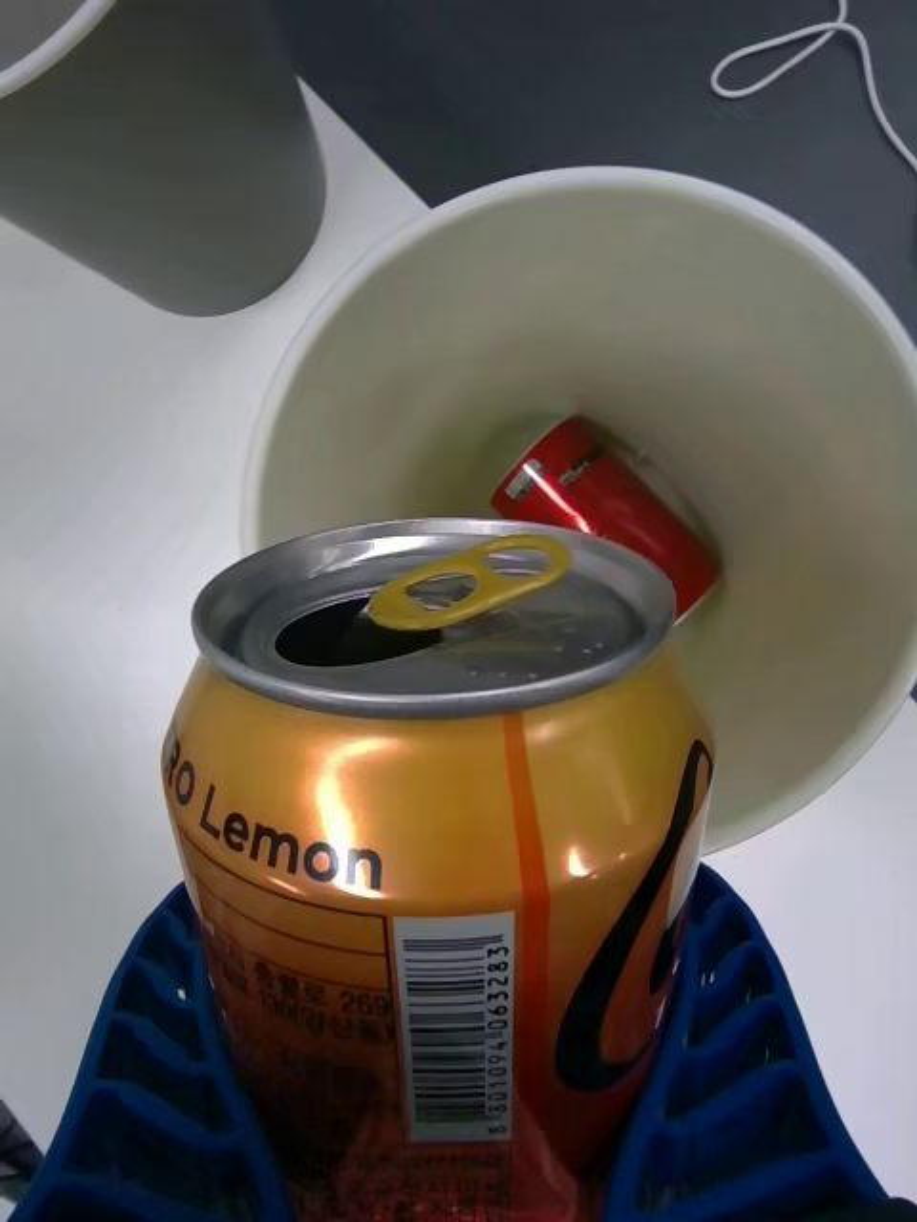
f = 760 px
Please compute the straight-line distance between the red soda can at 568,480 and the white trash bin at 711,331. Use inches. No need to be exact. Around 5 inches
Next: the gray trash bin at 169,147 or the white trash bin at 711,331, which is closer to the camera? The white trash bin
